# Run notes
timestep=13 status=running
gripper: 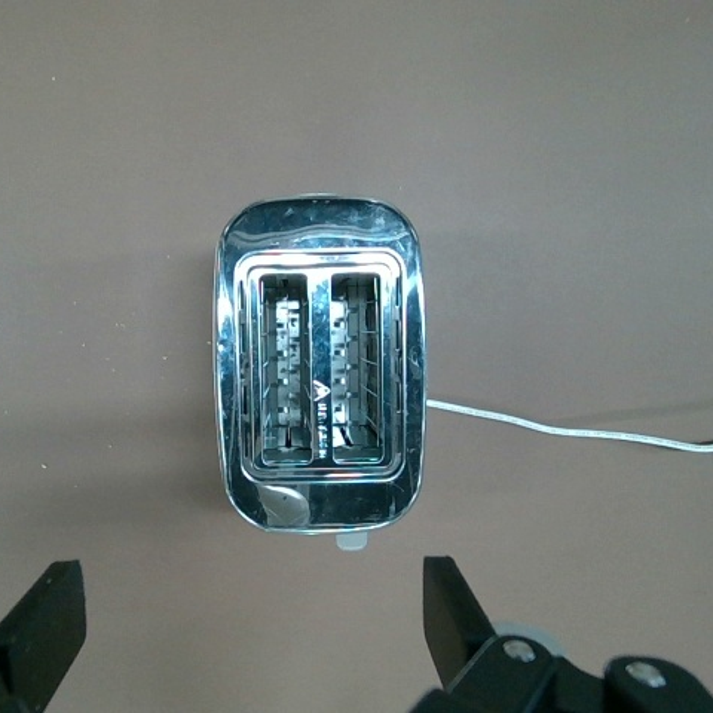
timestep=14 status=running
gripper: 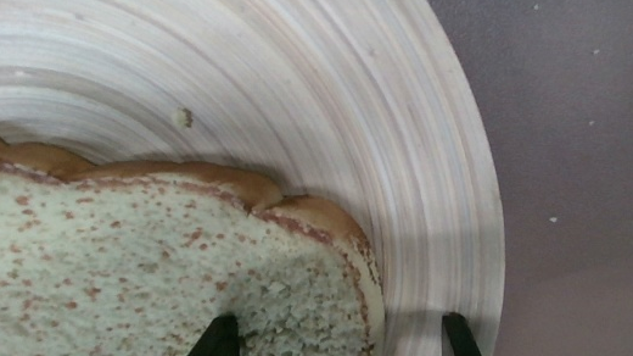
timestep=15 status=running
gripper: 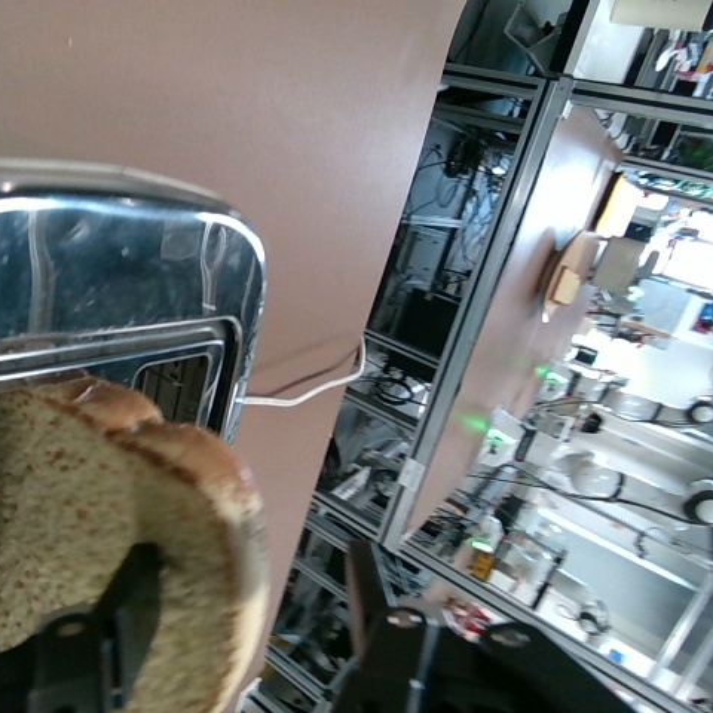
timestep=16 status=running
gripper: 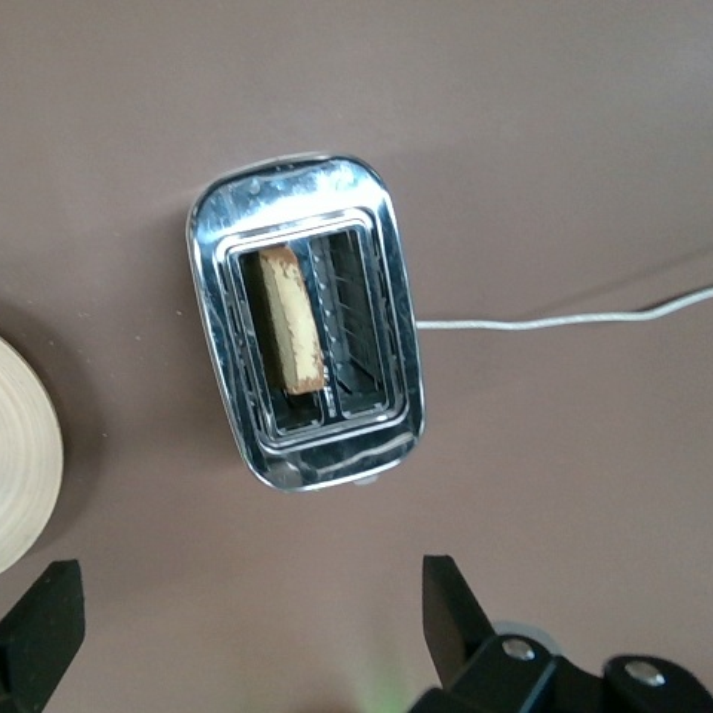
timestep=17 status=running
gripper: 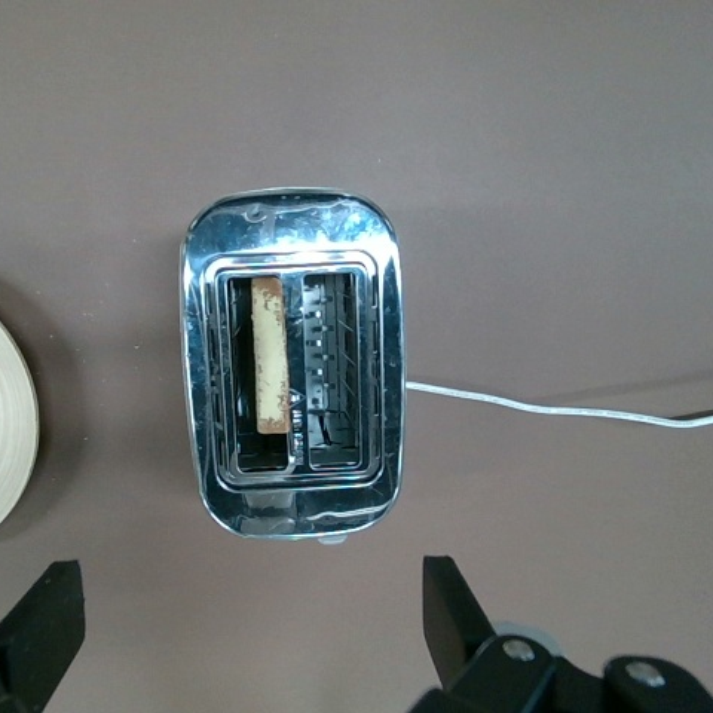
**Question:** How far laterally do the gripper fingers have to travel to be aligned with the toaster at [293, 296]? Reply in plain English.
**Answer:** The left/right displacement of the toaster at [293, 296] relative to the tool tip is 14 millimetres to the right.

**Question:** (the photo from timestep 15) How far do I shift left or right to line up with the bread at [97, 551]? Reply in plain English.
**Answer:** Compared with the fingertips, the bread at [97, 551] sits off to the side by 44 millimetres to the left.

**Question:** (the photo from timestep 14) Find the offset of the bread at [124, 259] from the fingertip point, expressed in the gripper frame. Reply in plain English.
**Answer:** The TCP reaches the bread at [124, 259] after a tool-frame translation of 63 millimetres to the left, 34 millimetres up and 20 millimetres back.

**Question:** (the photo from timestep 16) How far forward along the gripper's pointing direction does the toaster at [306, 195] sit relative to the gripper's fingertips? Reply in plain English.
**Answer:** Looking down the gripper's axis, the fingertips are behind the toaster at [306, 195] by 257 millimetres.

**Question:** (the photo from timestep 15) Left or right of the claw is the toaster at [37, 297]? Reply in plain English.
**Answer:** The toaster at [37, 297] lies to the gripper's left.

